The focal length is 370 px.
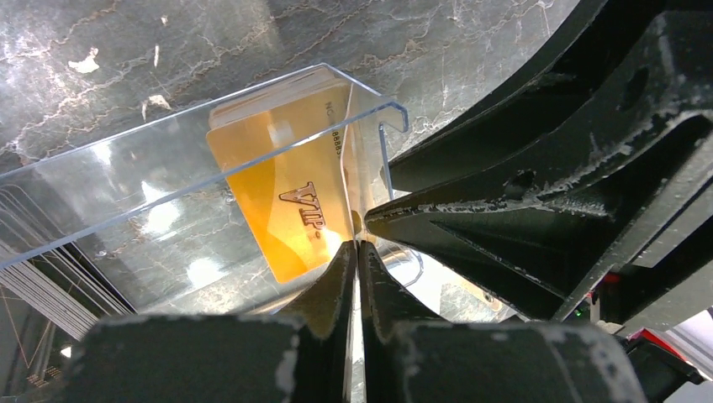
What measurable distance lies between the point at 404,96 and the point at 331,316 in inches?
5.74

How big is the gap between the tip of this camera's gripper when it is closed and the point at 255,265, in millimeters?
86

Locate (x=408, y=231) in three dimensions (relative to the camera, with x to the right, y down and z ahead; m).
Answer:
(0.018, 0.011, 0.141)

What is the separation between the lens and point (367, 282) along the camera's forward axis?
0.323 feet

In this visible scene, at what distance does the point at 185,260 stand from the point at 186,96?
0.280 feet

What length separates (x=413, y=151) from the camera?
15.2cm

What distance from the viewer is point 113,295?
17.5cm

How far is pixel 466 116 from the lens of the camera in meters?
0.133

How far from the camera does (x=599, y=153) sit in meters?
0.069

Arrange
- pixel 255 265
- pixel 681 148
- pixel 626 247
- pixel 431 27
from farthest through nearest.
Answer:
pixel 255 265 > pixel 431 27 > pixel 626 247 > pixel 681 148

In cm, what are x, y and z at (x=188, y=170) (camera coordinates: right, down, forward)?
(-7.8, -1.5, 16.3)

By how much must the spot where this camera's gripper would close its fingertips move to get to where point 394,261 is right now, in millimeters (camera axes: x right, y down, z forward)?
(25, 23, 112)

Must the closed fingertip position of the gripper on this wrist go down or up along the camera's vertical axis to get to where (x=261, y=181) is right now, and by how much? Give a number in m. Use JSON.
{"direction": "up", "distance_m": 0.027}

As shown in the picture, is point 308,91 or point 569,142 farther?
point 308,91

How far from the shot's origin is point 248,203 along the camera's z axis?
147 mm

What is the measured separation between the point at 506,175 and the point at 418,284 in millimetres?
204

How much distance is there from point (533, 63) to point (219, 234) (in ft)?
0.522

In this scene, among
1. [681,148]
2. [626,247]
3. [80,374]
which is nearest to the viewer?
[80,374]

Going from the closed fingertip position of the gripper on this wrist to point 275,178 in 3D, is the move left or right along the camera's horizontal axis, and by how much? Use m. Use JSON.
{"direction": "left", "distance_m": 0.033}

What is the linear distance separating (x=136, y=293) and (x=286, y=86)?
130 mm

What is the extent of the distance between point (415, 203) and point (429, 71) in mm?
96

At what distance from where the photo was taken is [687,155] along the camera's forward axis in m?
0.060

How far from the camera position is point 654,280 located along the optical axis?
0.100m

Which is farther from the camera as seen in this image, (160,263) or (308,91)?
(160,263)

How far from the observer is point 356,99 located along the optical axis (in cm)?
14.1

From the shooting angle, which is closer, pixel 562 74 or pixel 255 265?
pixel 562 74

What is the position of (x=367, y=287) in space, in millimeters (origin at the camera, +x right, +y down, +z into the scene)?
(1, 22, 95)
